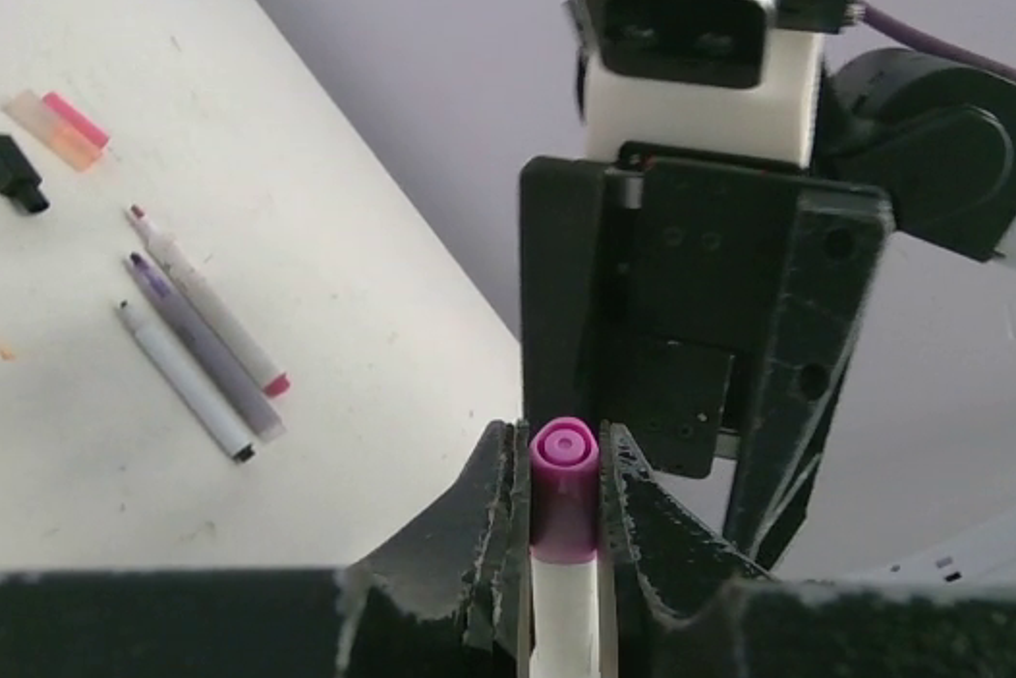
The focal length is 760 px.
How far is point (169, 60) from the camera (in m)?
0.47
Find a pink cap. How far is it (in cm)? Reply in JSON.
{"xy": [564, 460], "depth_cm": 12.4}
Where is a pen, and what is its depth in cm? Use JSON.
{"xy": [269, 377], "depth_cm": 36.4}
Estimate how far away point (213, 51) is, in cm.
52.3
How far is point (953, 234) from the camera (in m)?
0.24
